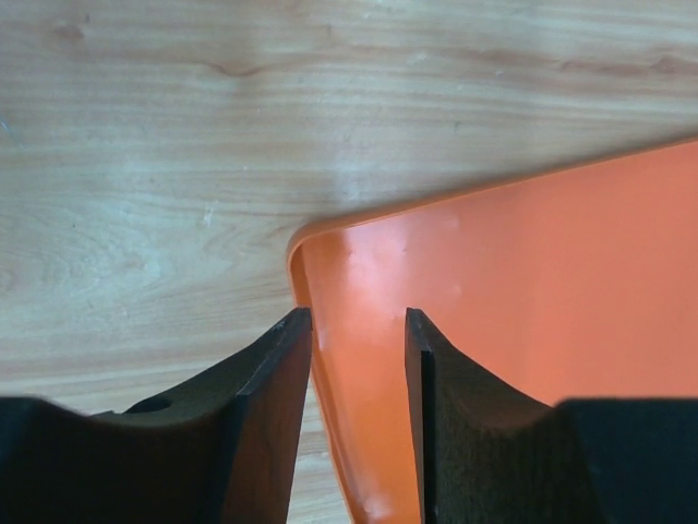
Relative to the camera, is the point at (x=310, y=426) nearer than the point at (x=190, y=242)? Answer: no
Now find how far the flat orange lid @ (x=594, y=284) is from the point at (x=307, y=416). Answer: 16.9 centimetres
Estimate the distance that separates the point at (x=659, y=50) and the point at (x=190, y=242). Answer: 23.9 centimetres
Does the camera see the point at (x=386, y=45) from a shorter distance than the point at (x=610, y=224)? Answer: yes
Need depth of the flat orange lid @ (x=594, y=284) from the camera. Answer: 24.7 centimetres
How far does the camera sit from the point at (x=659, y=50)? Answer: 21.7 centimetres
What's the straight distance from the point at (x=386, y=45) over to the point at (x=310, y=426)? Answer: 18.7 centimetres
